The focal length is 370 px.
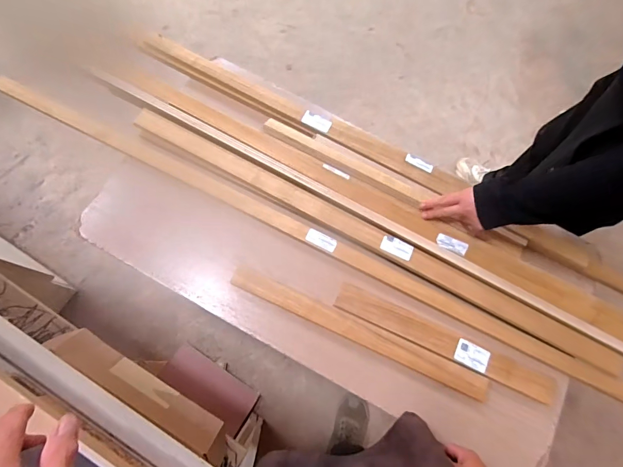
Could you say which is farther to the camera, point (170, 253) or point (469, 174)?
point (469, 174)

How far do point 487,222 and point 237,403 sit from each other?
2.901ft

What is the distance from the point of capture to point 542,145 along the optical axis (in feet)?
3.147

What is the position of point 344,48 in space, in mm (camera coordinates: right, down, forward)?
(129, -736, 1456)

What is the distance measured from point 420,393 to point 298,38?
4.479 ft

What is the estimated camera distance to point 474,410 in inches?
25.23

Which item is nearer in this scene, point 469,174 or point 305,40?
point 469,174

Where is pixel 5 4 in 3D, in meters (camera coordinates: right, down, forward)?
(-1.119, -0.838, 1.335)

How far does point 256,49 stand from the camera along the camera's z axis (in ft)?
4.761

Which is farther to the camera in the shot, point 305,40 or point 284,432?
point 305,40

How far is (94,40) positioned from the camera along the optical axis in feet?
4.498

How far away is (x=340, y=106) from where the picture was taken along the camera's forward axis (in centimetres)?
143.1

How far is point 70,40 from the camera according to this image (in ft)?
4.532

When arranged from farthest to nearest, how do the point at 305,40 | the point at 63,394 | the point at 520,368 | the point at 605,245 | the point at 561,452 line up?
the point at 305,40 → the point at 605,245 → the point at 561,452 → the point at 520,368 → the point at 63,394

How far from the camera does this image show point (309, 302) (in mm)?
675

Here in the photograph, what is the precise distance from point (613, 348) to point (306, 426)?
830 mm

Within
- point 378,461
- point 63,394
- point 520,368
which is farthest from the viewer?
point 520,368

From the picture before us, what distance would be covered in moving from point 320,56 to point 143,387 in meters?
1.296

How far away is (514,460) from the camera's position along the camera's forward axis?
0.625 metres

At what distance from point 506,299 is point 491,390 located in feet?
0.539

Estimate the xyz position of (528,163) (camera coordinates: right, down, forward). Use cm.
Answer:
(60.1, -19.4, 101.7)

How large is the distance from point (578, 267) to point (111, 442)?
814mm

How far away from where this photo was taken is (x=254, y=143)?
71.9 centimetres
